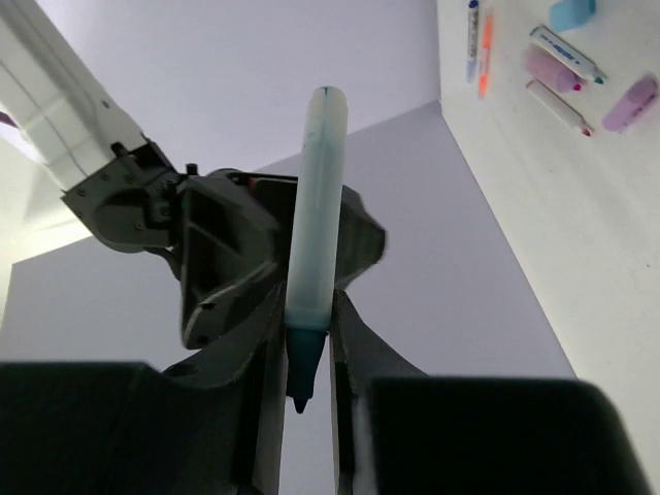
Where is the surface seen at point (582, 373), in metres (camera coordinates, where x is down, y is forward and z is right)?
(0.189, 0.610, 0.387)

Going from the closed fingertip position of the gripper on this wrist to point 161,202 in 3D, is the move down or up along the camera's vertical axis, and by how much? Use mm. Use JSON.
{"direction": "up", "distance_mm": 51}

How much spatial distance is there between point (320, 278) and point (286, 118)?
828 millimetres

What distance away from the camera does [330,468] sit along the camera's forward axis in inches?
26.39

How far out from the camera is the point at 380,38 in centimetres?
76.9

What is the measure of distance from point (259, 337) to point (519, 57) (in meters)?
0.51

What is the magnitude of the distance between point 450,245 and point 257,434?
76.0cm

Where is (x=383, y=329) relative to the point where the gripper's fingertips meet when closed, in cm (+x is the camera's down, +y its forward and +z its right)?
(13.0, 60.3, 10.7)

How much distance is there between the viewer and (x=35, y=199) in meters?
0.89

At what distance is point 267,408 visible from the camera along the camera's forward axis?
0.262 ft

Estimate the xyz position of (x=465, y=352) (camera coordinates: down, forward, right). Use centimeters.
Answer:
(17.7, 69.8, 23.8)

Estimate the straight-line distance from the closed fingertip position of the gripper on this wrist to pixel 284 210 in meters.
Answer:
0.09

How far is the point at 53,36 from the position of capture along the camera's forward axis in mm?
275

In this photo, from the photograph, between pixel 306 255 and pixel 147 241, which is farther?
pixel 147 241

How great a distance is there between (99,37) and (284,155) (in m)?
0.44

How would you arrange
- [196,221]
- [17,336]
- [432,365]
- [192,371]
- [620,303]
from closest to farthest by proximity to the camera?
[192,371] < [196,221] < [620,303] < [432,365] < [17,336]

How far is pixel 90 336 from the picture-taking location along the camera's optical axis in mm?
891

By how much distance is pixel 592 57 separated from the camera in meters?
0.34

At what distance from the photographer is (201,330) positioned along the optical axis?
0.22 metres

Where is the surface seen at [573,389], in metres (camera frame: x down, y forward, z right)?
(0.012, 0.035, 0.022)

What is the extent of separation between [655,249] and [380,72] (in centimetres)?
63.8

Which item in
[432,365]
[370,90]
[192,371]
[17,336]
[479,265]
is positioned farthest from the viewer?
[17,336]

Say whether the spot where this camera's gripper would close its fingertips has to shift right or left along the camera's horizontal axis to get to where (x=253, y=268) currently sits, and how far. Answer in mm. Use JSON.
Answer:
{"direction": "left", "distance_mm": 24}

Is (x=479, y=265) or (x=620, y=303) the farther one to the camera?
(x=479, y=265)

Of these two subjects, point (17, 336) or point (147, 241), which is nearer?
point (147, 241)

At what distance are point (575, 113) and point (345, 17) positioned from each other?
47.9 centimetres

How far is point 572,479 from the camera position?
3.0 centimetres
